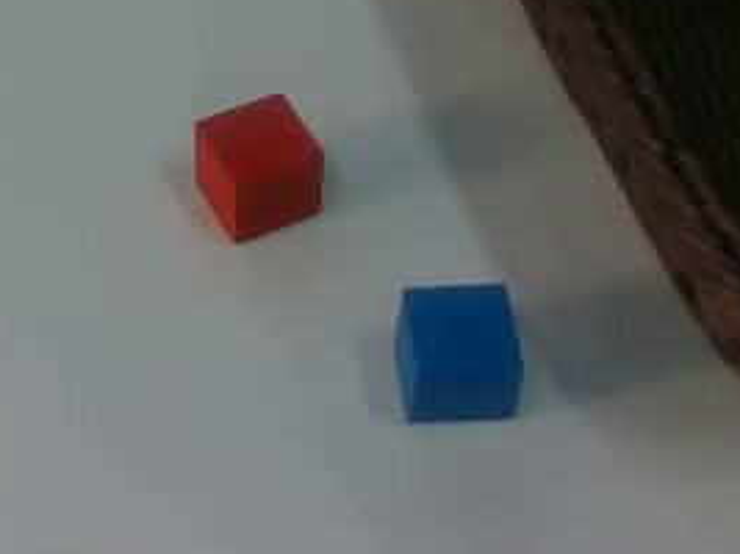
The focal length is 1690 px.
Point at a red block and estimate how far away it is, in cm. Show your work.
Location: (259, 170)
Edge pixels: (197, 188), (321, 147)
Span in the image = √((321 − 197)² + (188 − 147)²) = 131 px
Physical span ≈ 4.1 cm
Distance = focal length × physical span ÷ span in the image = 1690 × 4.1 ÷ 131 = 52.9 cm
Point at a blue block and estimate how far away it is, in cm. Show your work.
Location: (458, 353)
Edge pixels: (458, 286), (458, 422)
Span in the image = 422 − 286 = 136 px
Physical span ≈ 3.7 cm
Distance = focal length × physical span ÷ span in the image = 1690 × 3.7 ÷ 136 = 46.0 cm
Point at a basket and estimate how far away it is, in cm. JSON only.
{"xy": [591, 48], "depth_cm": 47.0}
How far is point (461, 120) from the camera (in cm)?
54.4
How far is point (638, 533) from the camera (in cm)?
44.7
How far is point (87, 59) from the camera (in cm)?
56.5
